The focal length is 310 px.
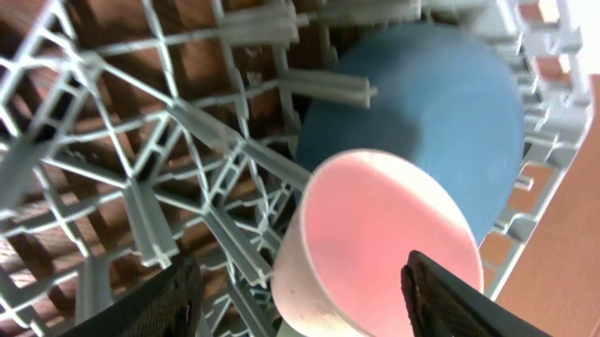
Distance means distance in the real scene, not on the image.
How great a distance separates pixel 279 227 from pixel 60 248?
0.476 ft

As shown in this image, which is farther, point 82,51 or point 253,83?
point 253,83

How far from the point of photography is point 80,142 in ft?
0.548

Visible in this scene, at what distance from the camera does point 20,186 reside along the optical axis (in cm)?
12.2

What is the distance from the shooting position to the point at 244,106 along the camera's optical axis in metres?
0.197

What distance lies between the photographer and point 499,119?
0.207m

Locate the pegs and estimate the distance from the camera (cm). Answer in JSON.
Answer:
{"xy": [322, 84], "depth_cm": 17.7}

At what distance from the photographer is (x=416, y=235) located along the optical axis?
0.139 meters

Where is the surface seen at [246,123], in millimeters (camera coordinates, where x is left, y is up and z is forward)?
(35, 30, 208)

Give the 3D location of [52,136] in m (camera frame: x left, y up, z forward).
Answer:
(0.124, 0.016, 0.153)

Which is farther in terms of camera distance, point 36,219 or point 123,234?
point 123,234

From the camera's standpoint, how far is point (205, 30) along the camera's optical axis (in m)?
0.186

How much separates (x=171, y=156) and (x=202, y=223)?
0.058 metres

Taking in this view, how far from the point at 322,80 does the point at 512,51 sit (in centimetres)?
15.4

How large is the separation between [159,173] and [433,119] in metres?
0.170

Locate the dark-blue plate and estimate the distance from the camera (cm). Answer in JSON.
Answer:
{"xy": [423, 103], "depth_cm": 17.7}

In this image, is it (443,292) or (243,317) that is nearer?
(443,292)

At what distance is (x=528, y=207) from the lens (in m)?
0.359

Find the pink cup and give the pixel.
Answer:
(376, 233)

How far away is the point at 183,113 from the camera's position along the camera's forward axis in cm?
16.2
